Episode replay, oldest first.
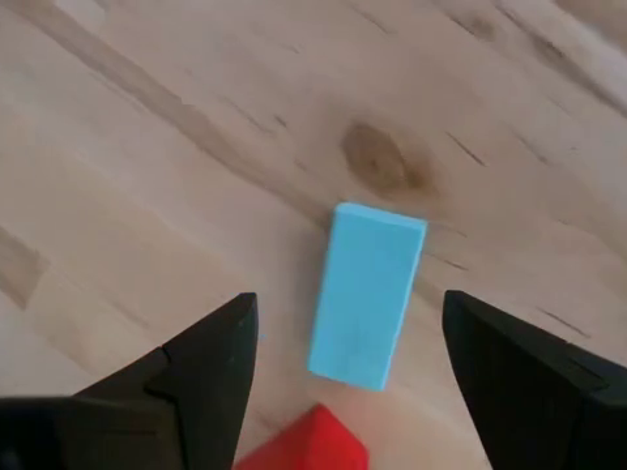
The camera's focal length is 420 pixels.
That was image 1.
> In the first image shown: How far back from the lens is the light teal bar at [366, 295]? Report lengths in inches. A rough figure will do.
6 in
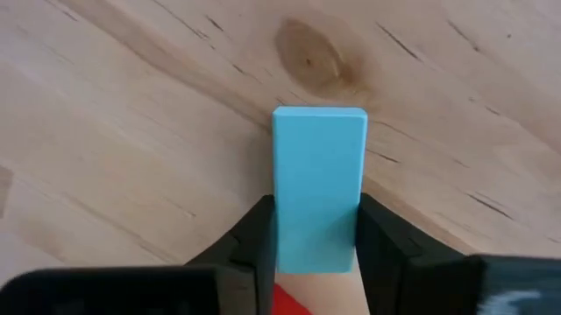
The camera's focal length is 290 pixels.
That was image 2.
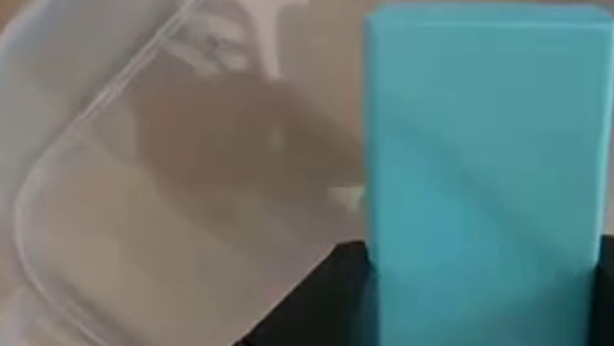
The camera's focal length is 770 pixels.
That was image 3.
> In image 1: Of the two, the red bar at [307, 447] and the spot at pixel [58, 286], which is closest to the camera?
the red bar at [307, 447]
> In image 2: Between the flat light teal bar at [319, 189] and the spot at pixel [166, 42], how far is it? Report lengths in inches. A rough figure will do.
3 in
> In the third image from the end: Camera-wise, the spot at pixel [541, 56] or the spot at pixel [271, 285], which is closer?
the spot at pixel [541, 56]
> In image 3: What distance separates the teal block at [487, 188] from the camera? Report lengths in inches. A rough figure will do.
4 in
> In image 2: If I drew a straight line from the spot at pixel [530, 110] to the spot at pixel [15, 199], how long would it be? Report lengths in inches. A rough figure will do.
8 in
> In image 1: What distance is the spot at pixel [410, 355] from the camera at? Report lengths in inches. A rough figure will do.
6 in
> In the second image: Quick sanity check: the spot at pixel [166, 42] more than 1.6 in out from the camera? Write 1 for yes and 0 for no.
1
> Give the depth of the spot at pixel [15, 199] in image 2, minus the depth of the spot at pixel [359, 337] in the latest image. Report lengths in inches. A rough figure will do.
2 in
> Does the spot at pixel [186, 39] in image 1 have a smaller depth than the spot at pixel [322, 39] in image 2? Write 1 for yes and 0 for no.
0
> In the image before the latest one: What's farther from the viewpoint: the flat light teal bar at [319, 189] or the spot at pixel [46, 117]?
the spot at pixel [46, 117]
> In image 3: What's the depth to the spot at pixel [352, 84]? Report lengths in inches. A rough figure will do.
5 in
